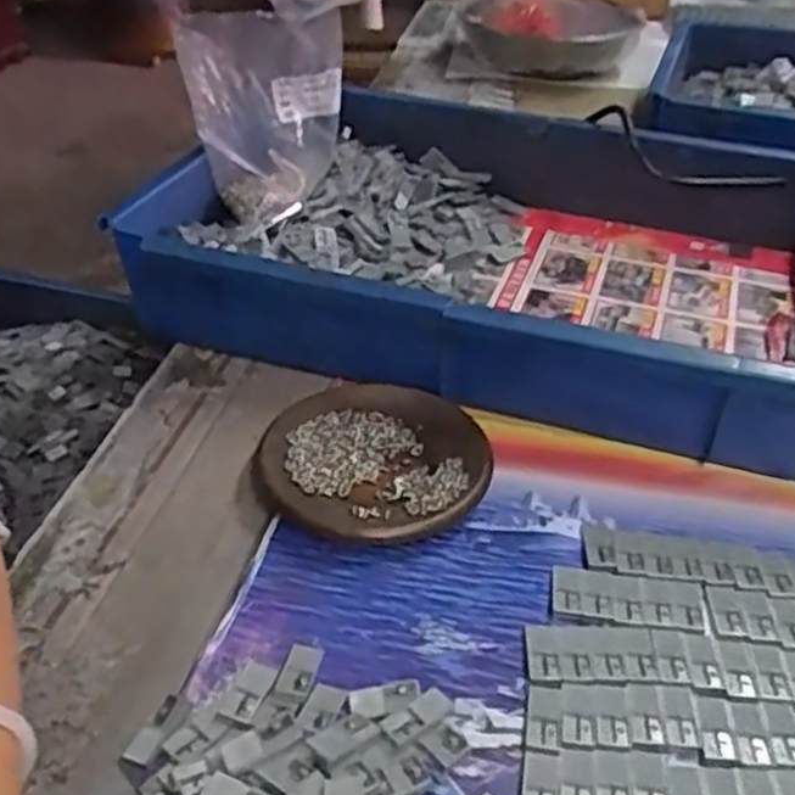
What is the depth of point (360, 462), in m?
0.455
